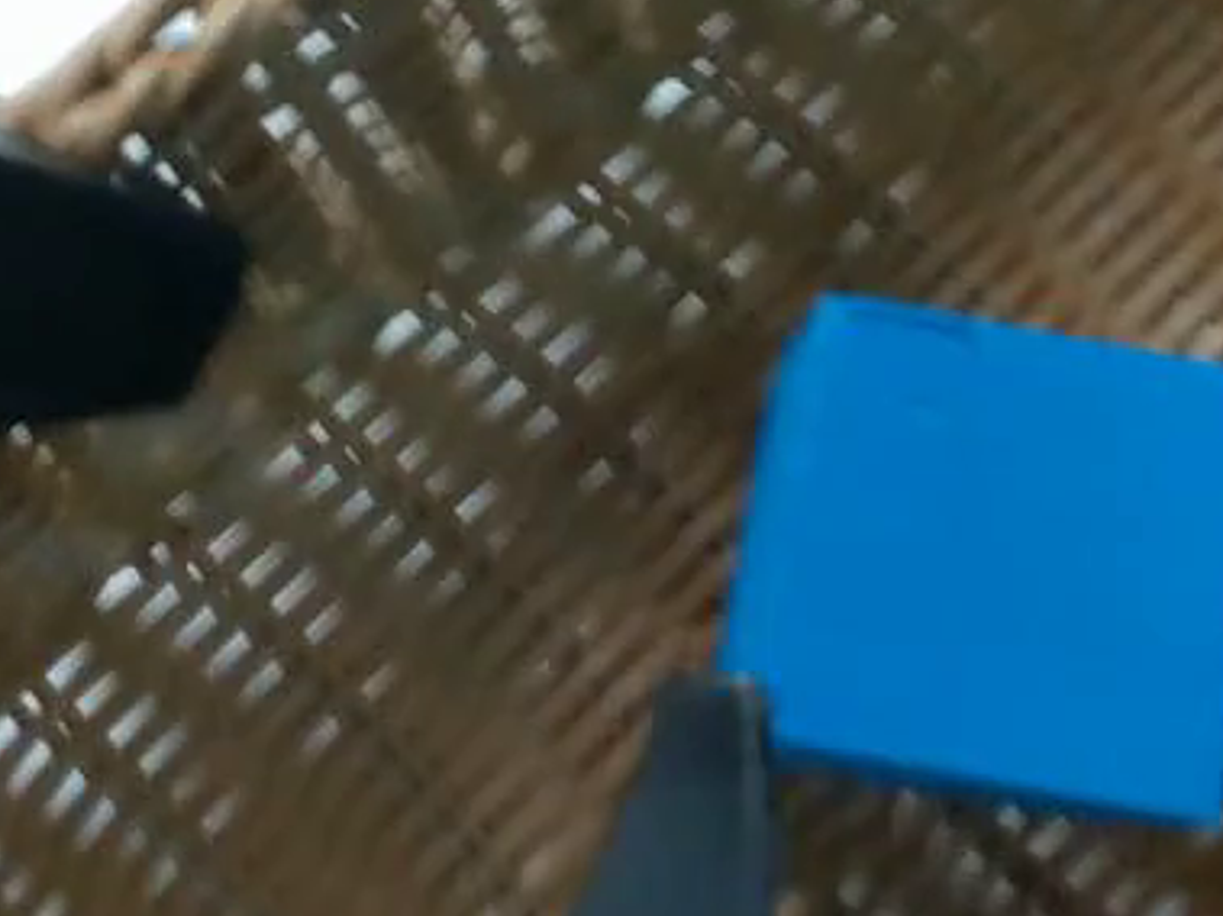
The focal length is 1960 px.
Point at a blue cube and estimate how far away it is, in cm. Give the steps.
Pixel: (998, 546)
Edge pixels: (966, 787), (1038, 332)
Size in pixels = sqrt((1038 - 966)^2 + (787 - 332)^2) = 461 px
Real size: about 4.7 cm
Distance = focal length * real size / size in pixels = 1960 * 4.7 / 461 = 20.0 cm
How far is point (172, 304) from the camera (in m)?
0.204
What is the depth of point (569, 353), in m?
0.267
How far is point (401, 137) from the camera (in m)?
0.239
